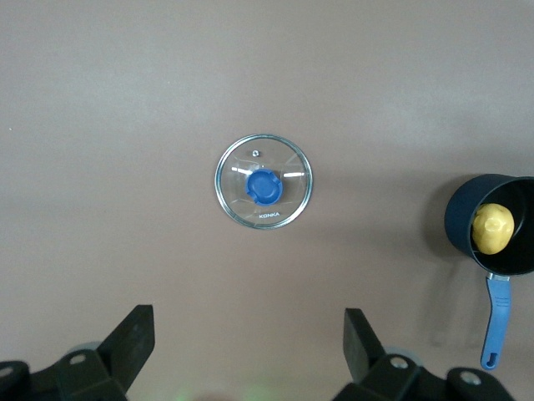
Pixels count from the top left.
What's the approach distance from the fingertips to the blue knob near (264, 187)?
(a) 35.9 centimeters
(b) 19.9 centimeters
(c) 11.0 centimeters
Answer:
a
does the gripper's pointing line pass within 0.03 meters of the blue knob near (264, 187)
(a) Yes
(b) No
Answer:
b
